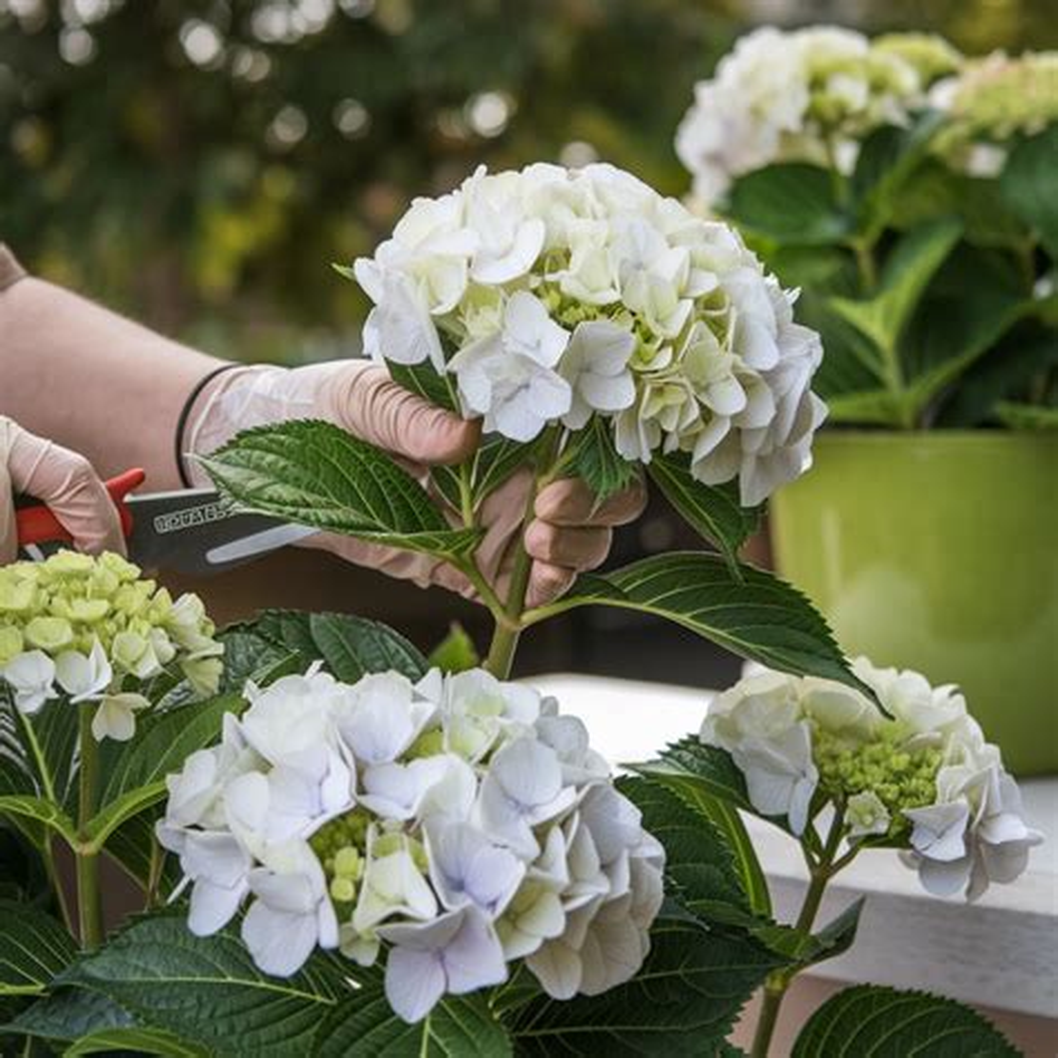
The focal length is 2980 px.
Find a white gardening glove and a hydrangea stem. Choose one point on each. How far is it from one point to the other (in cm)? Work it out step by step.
White gardening glove: at (418, 445), depth ≈ 96.8 cm
Hydrangea stem: at (521, 568), depth ≈ 100.4 cm
Gap in the image plane ≈ 5.2 cm
Depth gap = 100.4 - 96.8 = 3.6 cm
Distance = √(gap in the image plane² + depth gap²) = √(5.2² + 3.6²) = 6.3 cm
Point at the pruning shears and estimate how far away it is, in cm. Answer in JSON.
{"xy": [170, 527], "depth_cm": 108.3}
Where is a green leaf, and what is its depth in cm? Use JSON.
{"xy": [719, 610], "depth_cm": 99.3}
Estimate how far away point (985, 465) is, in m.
1.43
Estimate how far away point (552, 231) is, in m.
0.92
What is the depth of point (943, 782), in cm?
103.0
